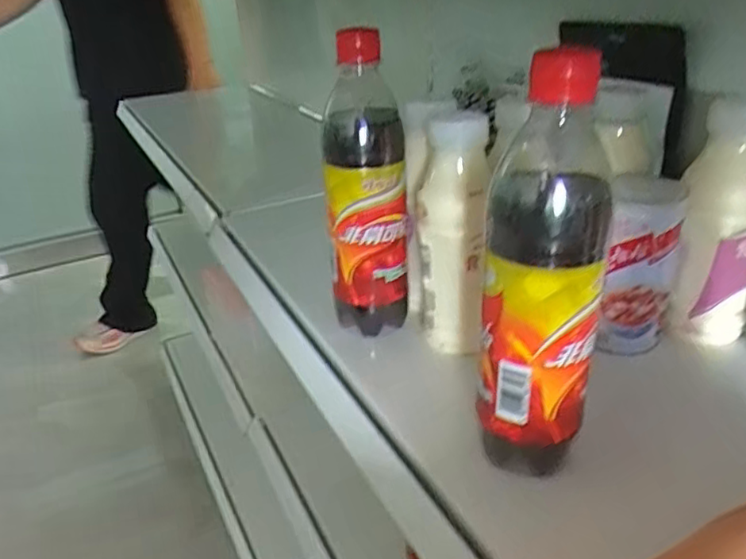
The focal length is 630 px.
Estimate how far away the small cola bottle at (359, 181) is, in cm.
47.7
